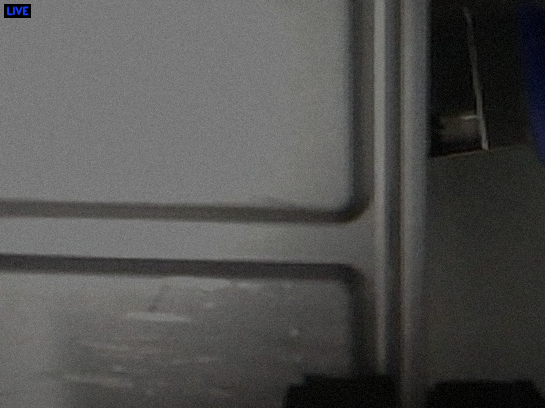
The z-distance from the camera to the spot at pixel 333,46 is ten centimetres.
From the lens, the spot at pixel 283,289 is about eleven centimetres away.
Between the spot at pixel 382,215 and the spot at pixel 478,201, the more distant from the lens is the spot at pixel 478,201.
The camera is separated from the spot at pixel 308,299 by eleven centimetres.
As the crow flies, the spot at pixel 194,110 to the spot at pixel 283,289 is two centimetres.
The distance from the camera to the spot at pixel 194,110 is eleven centimetres.
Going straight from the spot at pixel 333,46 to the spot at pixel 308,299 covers three centimetres.
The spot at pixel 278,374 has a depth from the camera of twelve centimetres.
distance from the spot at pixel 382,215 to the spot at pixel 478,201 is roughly eighty-two centimetres
